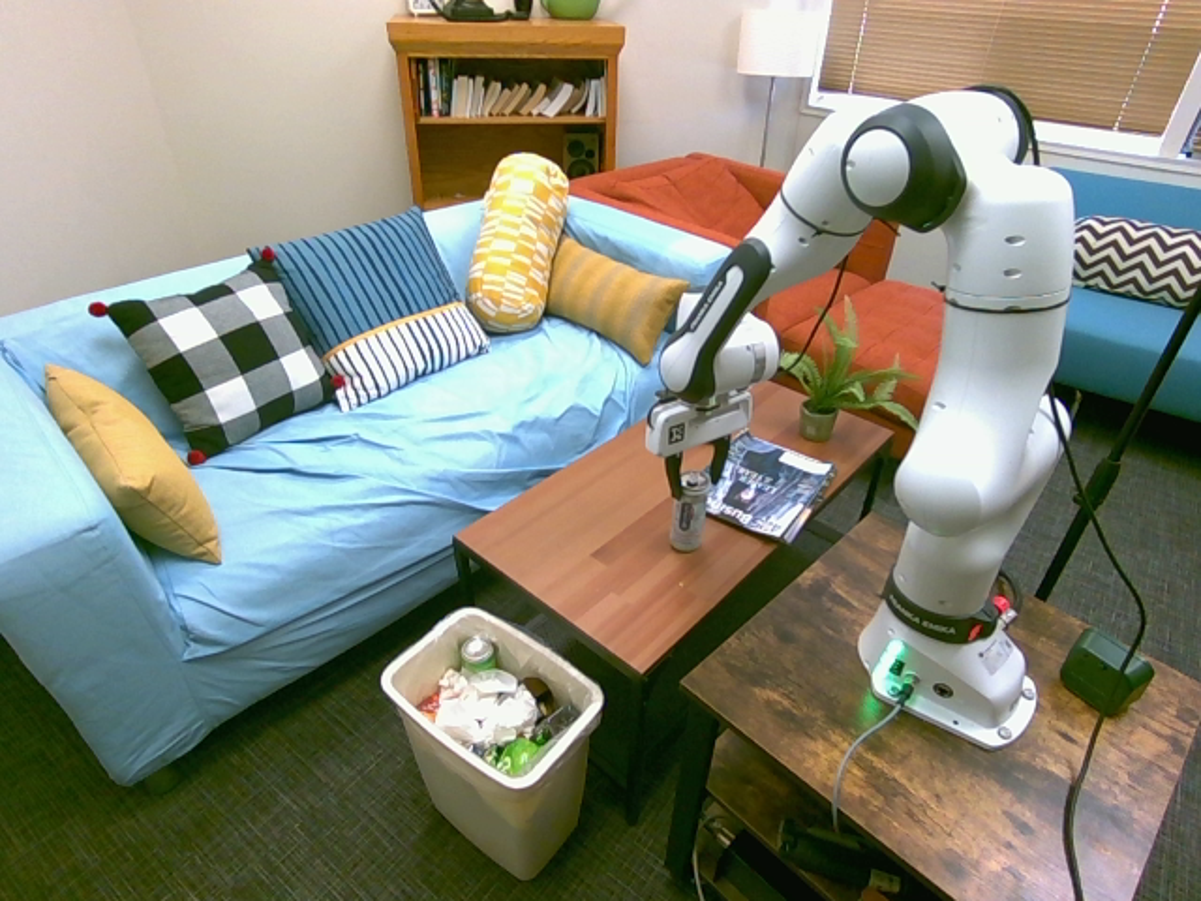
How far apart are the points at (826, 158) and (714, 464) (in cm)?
59.1
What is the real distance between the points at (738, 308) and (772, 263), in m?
0.067
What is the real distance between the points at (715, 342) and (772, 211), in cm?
17.0
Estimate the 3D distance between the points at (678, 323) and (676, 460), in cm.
22.0
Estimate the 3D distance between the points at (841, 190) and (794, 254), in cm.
8.9
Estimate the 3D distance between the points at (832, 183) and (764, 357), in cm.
28.4
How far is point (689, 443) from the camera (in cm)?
118.6
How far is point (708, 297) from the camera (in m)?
0.939
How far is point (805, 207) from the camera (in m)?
0.827
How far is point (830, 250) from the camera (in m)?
0.855
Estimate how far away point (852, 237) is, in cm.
84.8
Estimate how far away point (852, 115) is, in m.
0.778
